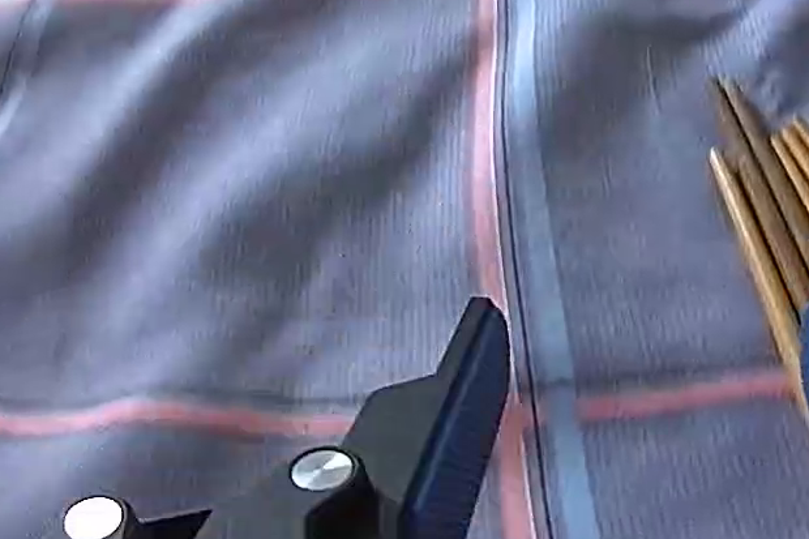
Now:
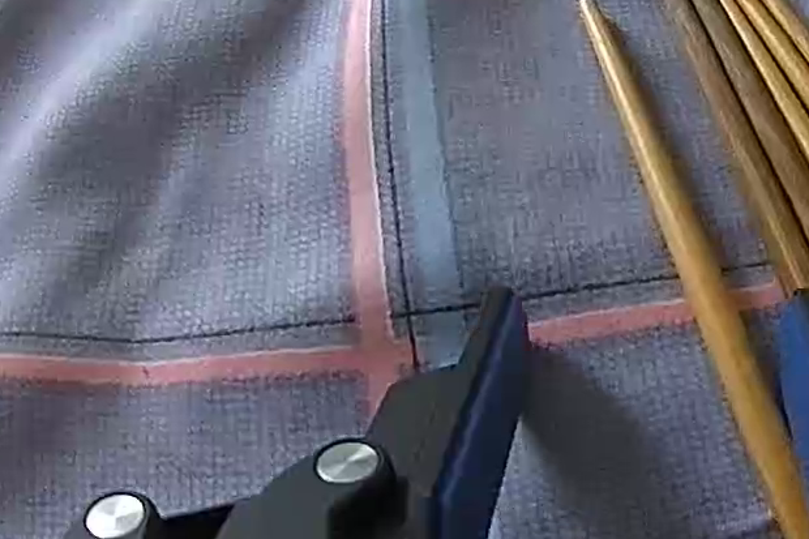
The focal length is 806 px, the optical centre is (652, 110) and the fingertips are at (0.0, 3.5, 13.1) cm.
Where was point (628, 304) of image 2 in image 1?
[703, 385]
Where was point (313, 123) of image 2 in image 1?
[447, 235]
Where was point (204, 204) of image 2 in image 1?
[352, 294]
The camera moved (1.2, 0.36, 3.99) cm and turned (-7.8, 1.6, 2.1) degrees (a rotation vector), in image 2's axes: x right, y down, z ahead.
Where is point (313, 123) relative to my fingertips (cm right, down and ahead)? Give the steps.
In image 1: (447, 235)
Lens distortion: too large to triangulate
Estimated depth ≈ 14.1 cm
Right of the camera ≈ -6.3 cm
Down from the camera ≈ 0.2 cm
Offset = (right, down, depth) − fingertips = (-6.3, 0.2, 14.1) − (0.0, 3.5, 13.1) = (-6.3, -3.3, 1.0) cm
Between the fingers? no
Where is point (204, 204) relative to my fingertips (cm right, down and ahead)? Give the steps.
In image 1: (352, 294)
Lens distortion: too large to triangulate
Estimated depth ≈ 13.0 cm
Right of the camera ≈ -8.2 cm
Down from the camera ≈ 1.7 cm
Offset = (right, down, depth) − fingertips = (-8.2, 1.7, 13.0) − (0.0, 3.5, 13.1) = (-8.2, -1.8, -0.1) cm
Between the fingers? no
